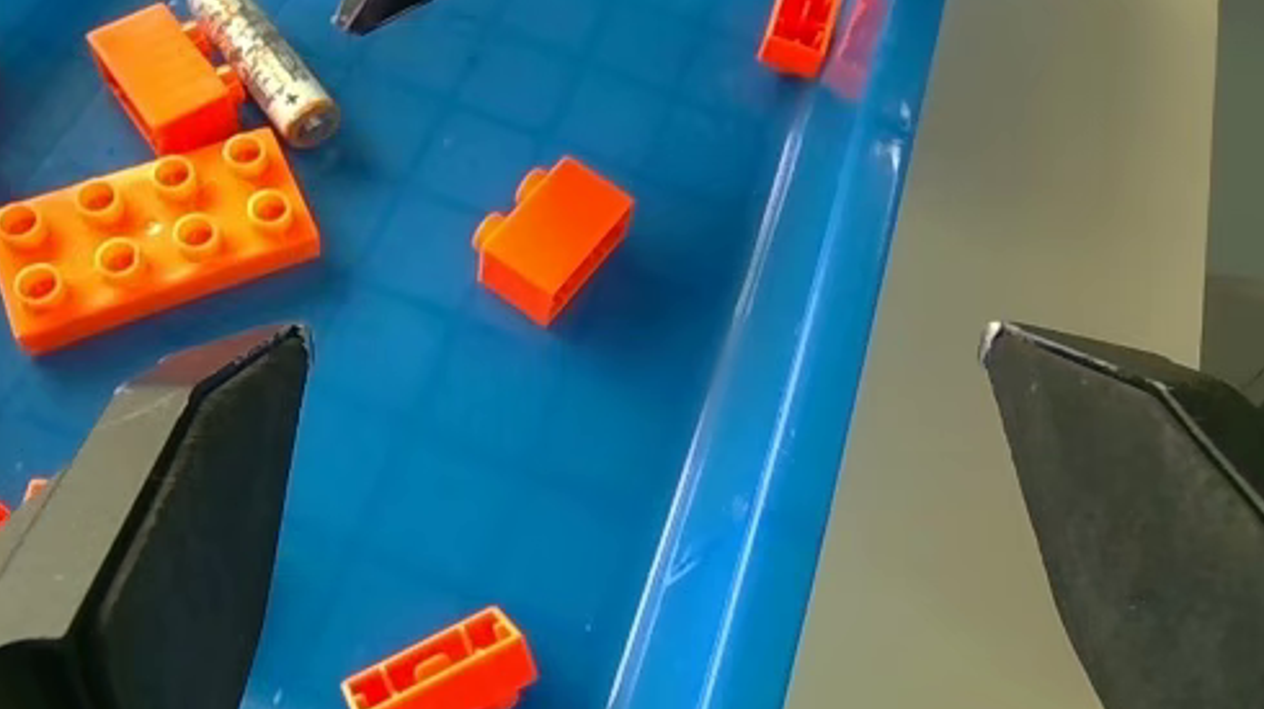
How far away from the viewer does the orange brick at <99, 253> sit in m?
0.189 meters.
how long the orange brick at <99, 253> in real life
Answer in m.
0.057 meters.
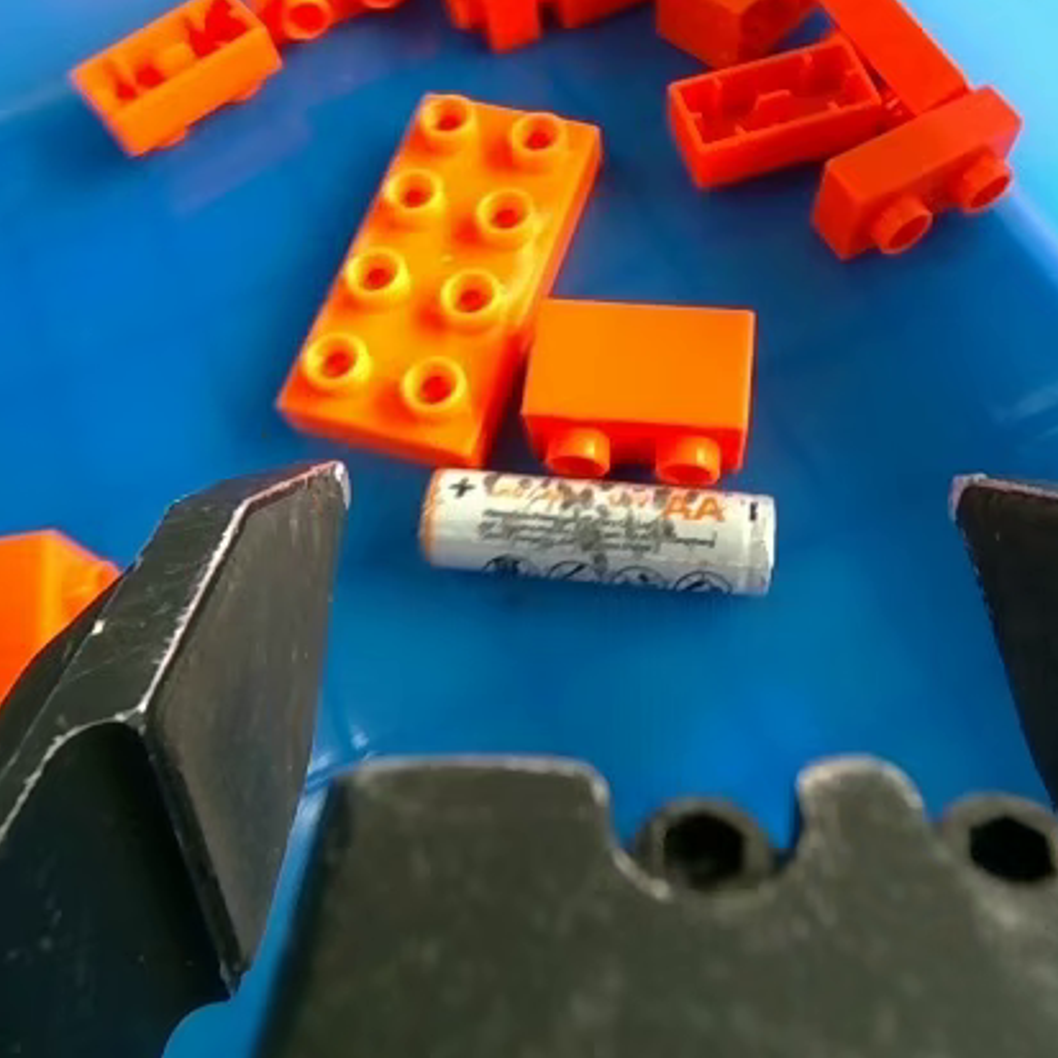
How far away from the viewer does the battery at <649, 536> sit in m?
0.126 meters.
how long the battery at <649, 536> in real life
Answer in m.
0.045 meters.
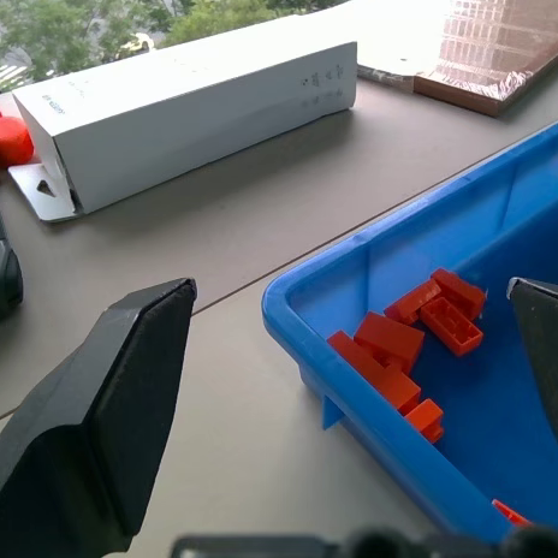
How far away from the viewer does the orange brick at <389, 338> sit in m?
0.221 meters.
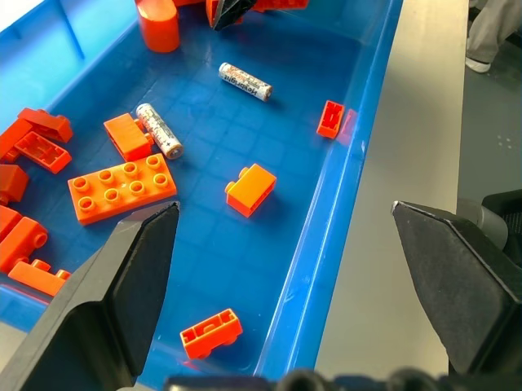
How far away from the viewer does the orange brick at <106, 193> sit in m?
0.188 meters.
